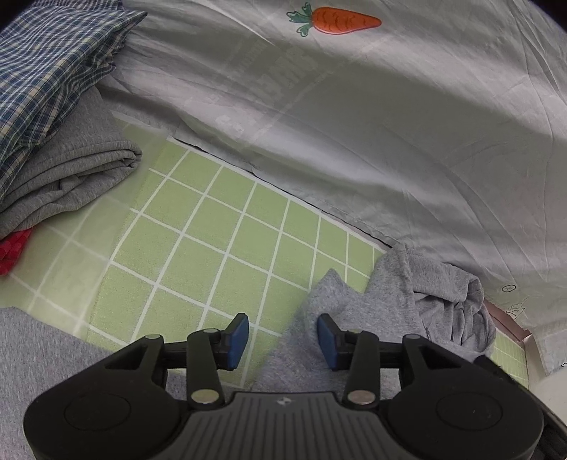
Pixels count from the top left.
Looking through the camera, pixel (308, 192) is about 10.9 in away.
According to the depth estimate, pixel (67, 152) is 5.1 in from the camera.
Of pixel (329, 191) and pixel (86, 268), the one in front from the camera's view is pixel (86, 268).
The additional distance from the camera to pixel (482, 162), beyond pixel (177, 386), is 2.9 in.
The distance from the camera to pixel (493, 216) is 10.2 in.
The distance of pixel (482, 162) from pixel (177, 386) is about 13.3 in.
